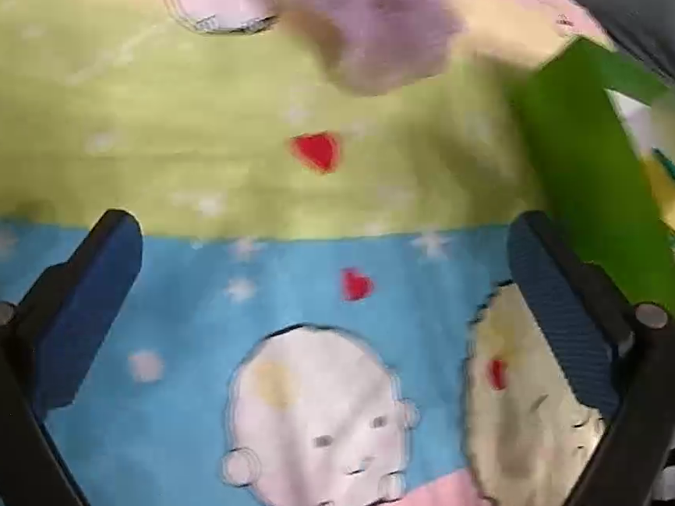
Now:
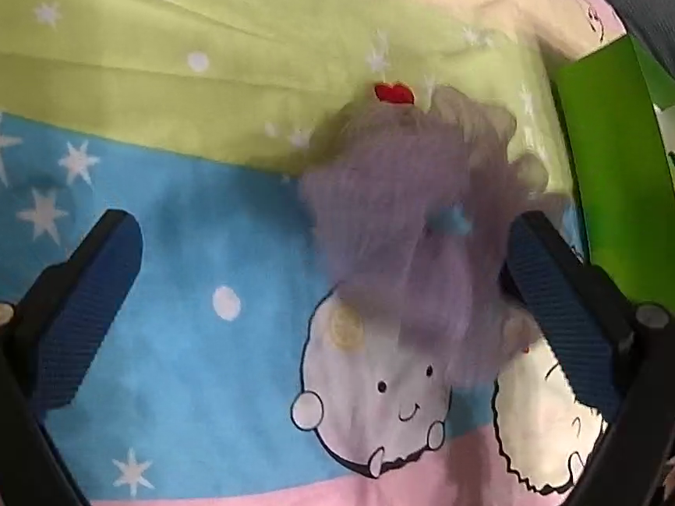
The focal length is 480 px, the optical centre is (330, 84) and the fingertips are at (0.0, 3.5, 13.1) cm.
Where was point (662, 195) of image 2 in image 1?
[640, 200]
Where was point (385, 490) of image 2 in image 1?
out of view
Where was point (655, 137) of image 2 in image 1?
[624, 140]
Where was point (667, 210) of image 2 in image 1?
[648, 215]
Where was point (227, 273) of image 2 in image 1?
[145, 338]
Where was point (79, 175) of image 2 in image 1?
[1, 254]
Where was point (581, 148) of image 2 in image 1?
[553, 162]
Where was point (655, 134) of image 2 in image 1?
[623, 137]
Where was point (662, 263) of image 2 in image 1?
[652, 268]
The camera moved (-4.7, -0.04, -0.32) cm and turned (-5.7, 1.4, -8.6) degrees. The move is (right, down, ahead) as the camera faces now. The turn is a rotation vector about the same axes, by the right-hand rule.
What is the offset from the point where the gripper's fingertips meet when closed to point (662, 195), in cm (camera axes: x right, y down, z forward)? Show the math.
Match in image 1: (640, 200)
Lens distortion: too large to triangulate
Depth by eye ≈ 24.8 cm
Right of the camera ≈ 21.3 cm
Down from the camera ≈ 7.1 cm
Offset = (right, down, depth) - fingertips = (21.3, 7.1, 24.8) - (0.0, 3.5, 13.1) = (21.3, 3.6, 11.7) cm
Between the fingers? no
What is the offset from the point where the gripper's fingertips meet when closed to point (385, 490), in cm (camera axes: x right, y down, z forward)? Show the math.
Match in image 1: out of view, so can't triangulate
Depth by eye ≈ 13.9 cm
Right of the camera ≈ 2.2 cm
Down from the camera ≈ 16.1 cm
Offset = (right, down, depth) - fingertips = (2.2, 16.1, 13.9) - (0.0, 3.5, 13.1) = (2.2, 12.6, 0.8) cm
Between the fingers? no
